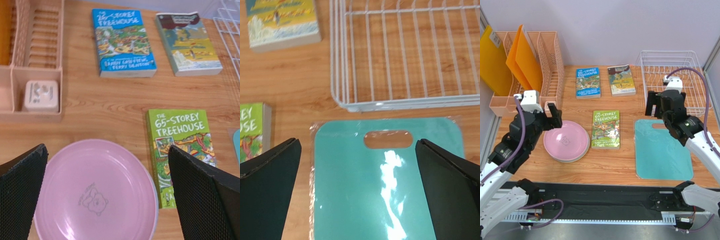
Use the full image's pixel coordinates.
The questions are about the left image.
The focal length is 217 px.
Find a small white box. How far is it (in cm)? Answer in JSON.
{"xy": [40, 95], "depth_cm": 37.9}
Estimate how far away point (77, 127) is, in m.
0.43
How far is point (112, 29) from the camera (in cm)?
53.4
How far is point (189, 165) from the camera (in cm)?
10.9
